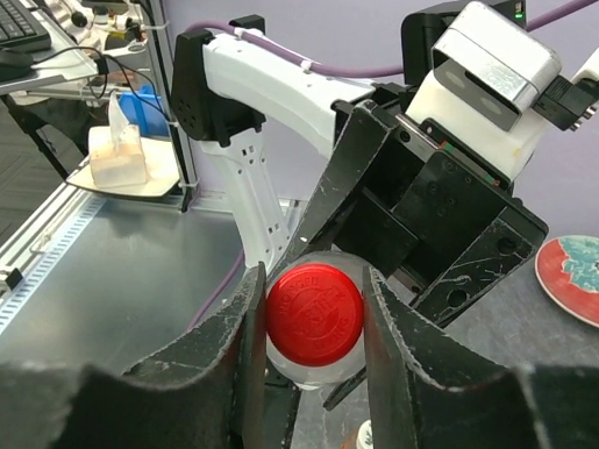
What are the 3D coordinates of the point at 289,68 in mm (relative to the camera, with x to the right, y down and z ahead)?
(-9, -135, 390)

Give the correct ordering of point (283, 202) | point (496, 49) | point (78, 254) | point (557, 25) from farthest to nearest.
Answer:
point (283, 202)
point (78, 254)
point (557, 25)
point (496, 49)

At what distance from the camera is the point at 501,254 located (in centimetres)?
18.6

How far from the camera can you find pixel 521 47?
154 mm

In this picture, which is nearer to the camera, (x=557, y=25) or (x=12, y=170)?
(x=557, y=25)

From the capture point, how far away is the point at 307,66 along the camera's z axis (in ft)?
1.26

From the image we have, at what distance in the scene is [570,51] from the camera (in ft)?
2.15

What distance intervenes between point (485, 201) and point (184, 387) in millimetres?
169

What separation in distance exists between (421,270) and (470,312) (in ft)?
1.78

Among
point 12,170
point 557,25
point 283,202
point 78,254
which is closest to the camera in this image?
point 557,25

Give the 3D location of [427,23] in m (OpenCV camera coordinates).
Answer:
(0.073, -0.115, 0.254)

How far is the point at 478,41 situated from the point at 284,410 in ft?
1.84

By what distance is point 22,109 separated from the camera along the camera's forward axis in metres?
1.62

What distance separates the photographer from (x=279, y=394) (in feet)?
2.07

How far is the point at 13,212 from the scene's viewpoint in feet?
7.26

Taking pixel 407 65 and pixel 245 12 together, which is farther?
pixel 245 12

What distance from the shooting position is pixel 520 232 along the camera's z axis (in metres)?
0.18

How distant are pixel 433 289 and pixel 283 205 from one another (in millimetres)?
742

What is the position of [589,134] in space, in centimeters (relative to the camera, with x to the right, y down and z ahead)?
(48.8, -15.2, 73.2)

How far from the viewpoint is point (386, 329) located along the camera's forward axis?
9.4cm

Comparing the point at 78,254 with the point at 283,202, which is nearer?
the point at 78,254

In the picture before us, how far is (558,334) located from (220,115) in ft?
1.98

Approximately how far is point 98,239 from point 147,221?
9.3cm
